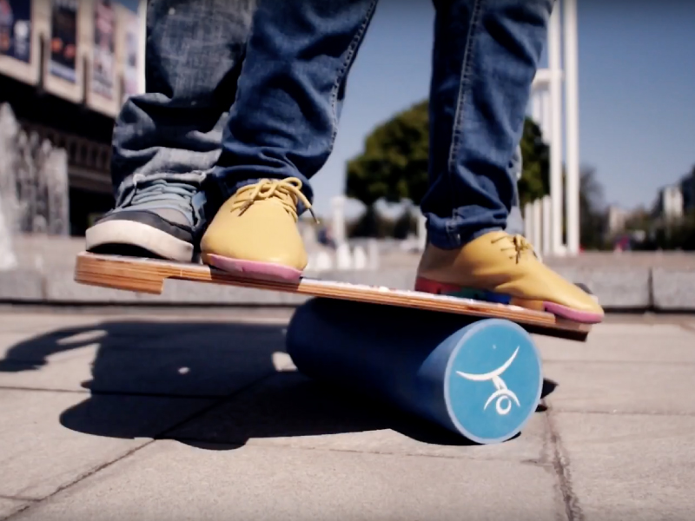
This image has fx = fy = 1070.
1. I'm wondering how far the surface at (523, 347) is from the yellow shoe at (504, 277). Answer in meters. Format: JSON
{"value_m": 0.14}
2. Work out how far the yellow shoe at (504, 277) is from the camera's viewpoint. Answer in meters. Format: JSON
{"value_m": 1.56}
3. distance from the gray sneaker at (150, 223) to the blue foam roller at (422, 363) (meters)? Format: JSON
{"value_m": 0.41}
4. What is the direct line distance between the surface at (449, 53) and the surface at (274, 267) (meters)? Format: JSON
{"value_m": 0.51}
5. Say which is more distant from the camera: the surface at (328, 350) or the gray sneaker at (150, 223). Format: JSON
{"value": "surface at (328, 350)"}
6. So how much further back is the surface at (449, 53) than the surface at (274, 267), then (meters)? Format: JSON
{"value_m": 0.31}
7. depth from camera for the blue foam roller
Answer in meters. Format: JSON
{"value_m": 1.44}
